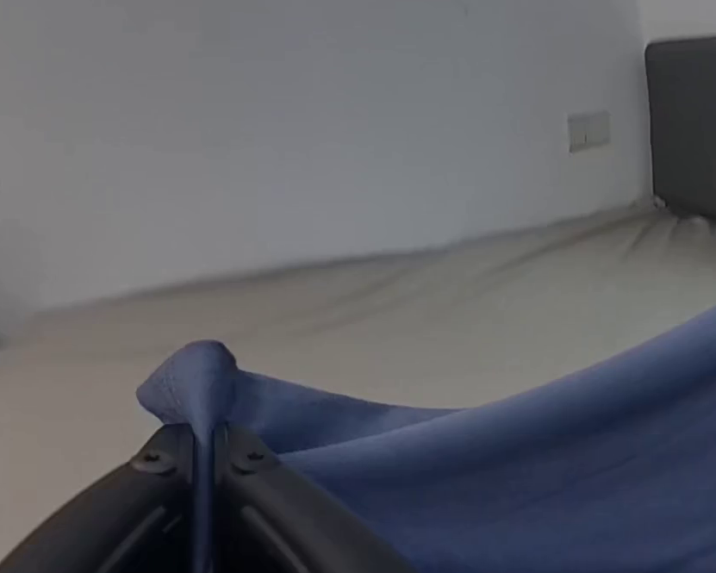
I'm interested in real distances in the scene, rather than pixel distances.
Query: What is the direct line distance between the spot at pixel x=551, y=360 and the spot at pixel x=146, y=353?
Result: ~78.9 cm.
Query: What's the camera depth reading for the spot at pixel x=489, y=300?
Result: ~106.0 cm.
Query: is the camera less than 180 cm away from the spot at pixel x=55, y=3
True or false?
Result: True.
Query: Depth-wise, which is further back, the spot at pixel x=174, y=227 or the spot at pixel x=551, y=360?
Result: The spot at pixel x=174, y=227.
